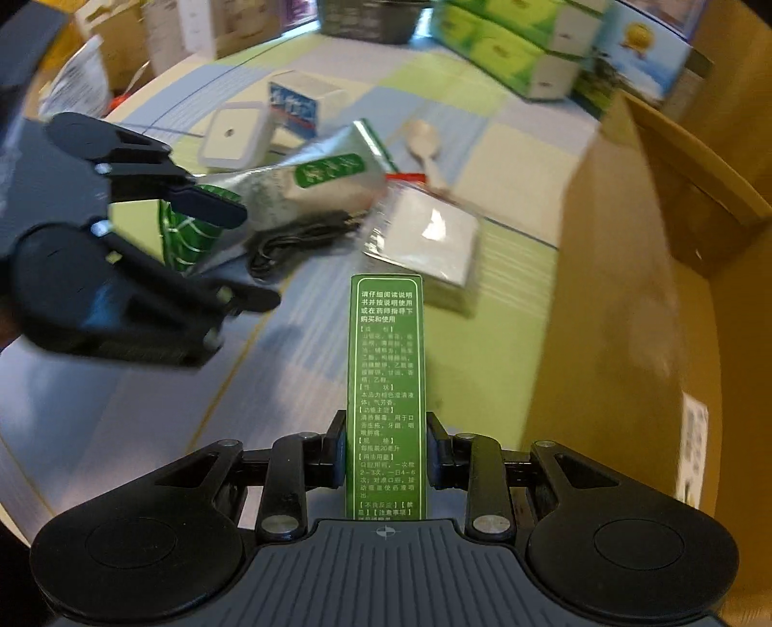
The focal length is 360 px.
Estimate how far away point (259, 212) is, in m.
0.222
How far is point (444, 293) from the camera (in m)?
0.222
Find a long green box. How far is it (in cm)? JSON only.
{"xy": [385, 386], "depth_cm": 11.8}
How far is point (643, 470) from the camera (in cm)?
8.2
